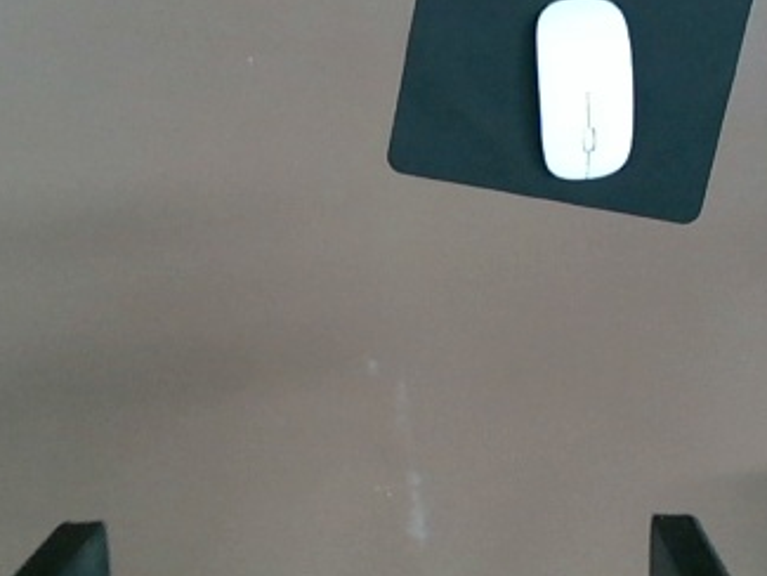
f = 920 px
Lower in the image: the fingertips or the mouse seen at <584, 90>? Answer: the fingertips
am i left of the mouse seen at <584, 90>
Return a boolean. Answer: true
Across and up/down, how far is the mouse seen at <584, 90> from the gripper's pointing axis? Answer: 9.8 cm to the right; 8.8 cm up
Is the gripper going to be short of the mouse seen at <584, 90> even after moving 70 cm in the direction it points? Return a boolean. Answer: false
